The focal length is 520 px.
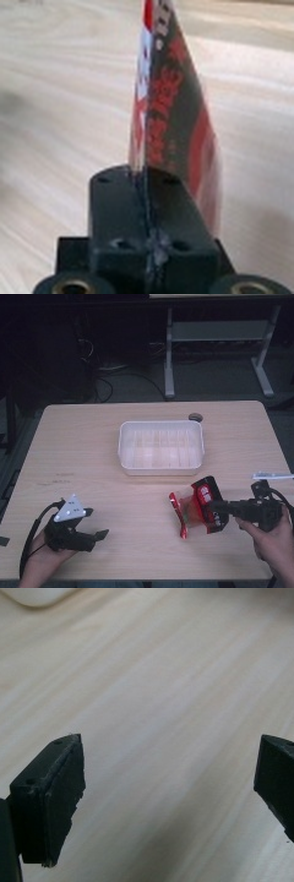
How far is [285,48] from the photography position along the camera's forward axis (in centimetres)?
28.7

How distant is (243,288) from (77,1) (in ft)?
1.344

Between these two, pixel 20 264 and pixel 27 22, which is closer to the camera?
pixel 20 264

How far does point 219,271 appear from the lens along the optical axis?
3.13 inches

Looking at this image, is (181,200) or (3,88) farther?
(3,88)

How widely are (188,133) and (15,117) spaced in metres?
0.286

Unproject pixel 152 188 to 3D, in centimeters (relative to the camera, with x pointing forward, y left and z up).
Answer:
(10.1, -0.1, -0.8)

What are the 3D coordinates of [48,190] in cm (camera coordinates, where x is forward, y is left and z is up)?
(33.3, 6.5, -2.9)

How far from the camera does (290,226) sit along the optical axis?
0.230m

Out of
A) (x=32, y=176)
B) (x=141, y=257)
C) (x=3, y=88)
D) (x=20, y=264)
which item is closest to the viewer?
(x=141, y=257)

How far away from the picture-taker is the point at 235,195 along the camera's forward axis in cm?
25.3

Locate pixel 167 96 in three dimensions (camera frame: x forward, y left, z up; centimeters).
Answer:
(11.6, -0.4, 1.1)

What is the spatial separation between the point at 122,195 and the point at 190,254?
0.026 metres

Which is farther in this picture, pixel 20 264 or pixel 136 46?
pixel 136 46

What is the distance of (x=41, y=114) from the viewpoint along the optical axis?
0.386 meters

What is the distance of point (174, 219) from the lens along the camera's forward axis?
0.286 feet

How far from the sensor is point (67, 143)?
348 millimetres

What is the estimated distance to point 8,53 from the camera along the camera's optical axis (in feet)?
1.547

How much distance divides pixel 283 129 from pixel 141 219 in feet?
0.606

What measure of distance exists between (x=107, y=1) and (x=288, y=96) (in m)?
0.203

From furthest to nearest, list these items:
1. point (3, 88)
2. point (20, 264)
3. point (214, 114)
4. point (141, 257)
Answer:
point (3, 88)
point (20, 264)
point (214, 114)
point (141, 257)

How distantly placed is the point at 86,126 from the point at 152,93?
246 mm

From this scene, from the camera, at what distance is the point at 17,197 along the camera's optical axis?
34.7cm
